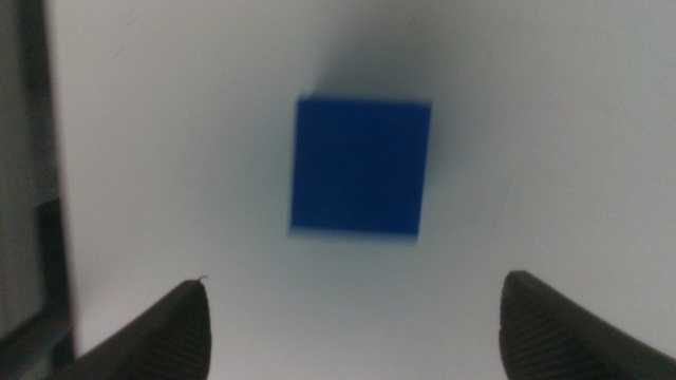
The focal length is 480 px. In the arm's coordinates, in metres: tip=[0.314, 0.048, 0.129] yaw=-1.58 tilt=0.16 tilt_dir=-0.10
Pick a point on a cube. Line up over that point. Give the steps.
Cube: at (360, 168)
Where the gripper would land: (346, 242)
Gap right in the picture ≈ 0.006 m
Gap up in the picture ≈ 0.028 m
Picture right, in the arm's axes = (cos(yaw), sin(yaw)) = (cos(-1.58), sin(-1.58)) = (-0.009, -1.000)
Picture up, in the arm's axes = (-sin(yaw), cos(yaw)) = (1.000, -0.009)
Move = gap right * picture right + gap up * picture up = 0.006 * (-0.009, -1.000) + 0.028 * (1.000, -0.009) = (0.028, -0.006) m
New position = tip + move = (0.314, 0.048) + (0.028, -0.006) = (0.342, 0.042) m
Length of the move = sqrt(0.028^2 + (-0.006)^2) = 0.029 m
Lined up already (within 0.02 m)? 0.029 >= 0.02, so no
